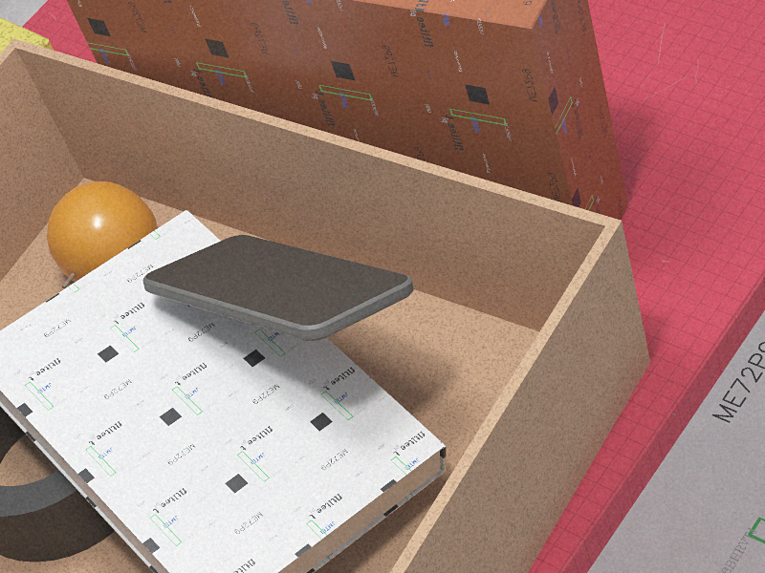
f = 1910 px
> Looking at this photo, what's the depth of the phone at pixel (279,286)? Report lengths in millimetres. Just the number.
966
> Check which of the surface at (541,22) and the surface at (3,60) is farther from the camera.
surface at (3,60)
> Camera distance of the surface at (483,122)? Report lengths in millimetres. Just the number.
985
